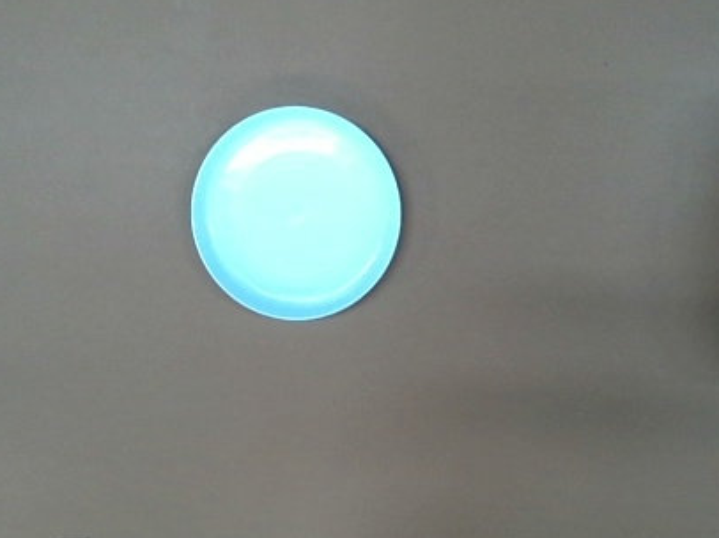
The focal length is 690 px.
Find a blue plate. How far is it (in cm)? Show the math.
Pixel: (294, 195)
Edges: (295, 107), (295, 319)
Apparent span = 319 - 107 = 212 px
Actual span ≈ 18.4 cm
Distance = focal length · actual span / apparent span = 690 · 18.4 / 212 = 59.9 cm
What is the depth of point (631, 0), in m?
0.558
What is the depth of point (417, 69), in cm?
58.3
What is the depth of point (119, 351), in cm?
65.2
